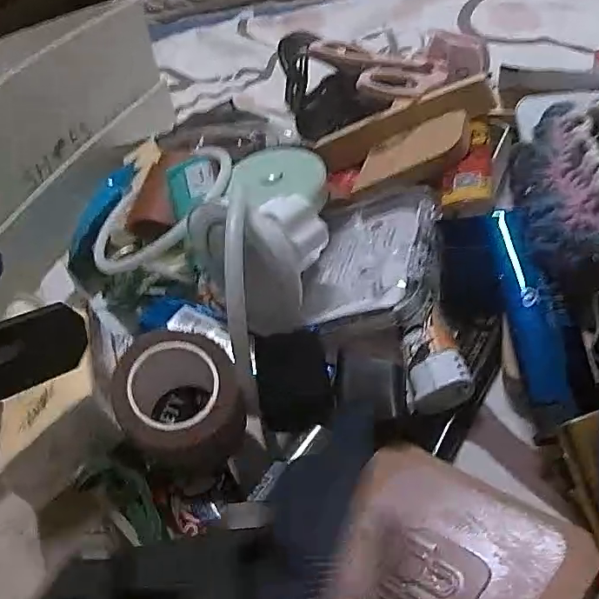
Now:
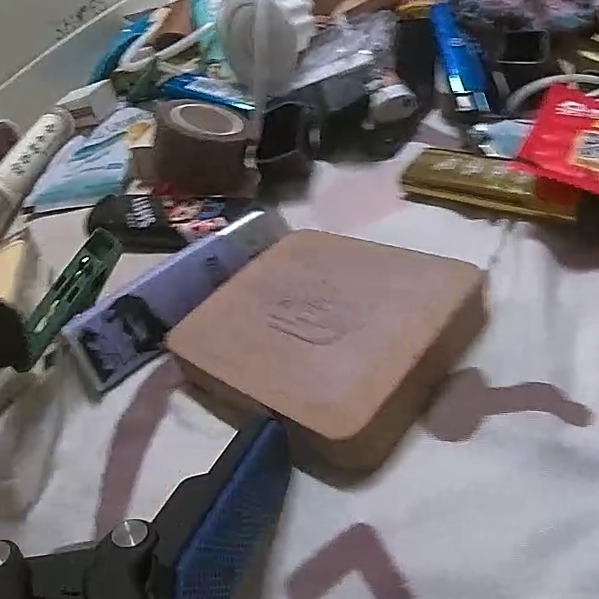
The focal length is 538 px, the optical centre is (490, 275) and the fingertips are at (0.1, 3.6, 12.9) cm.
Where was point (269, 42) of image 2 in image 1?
[249, 287]
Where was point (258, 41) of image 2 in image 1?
[233, 286]
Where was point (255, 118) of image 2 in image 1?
[250, 378]
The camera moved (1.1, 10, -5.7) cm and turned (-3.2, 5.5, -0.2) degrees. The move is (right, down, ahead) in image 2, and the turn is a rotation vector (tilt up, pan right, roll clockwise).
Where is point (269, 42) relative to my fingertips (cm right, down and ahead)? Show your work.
In image 1: (249, 287)
Lens distortion: too large to triangulate
Depth ≈ 21.7 cm
Right of the camera ≈ -10.2 cm
Down from the camera ≈ -10.8 cm
From the fingertips = (right, down, depth) - fingertips = (-10.2, -10.8, 21.7) - (0.1, 3.6, 12.9) = (-10.3, -14.4, 8.8) cm
If I closed now, would that point be between the fingertips? no
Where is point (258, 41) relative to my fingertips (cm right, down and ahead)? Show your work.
In image 1: (233, 286)
Lens distortion: too large to triangulate
Depth ≈ 18.8 cm
Right of the camera ≈ -9.4 cm
Down from the camera ≈ -9.5 cm
From the fingertips = (right, down, depth) - fingertips = (-9.4, -9.5, 18.8) - (0.1, 3.6, 12.9) = (-9.5, -13.1, 5.9) cm
If I closed now, would that point be between the fingertips? no
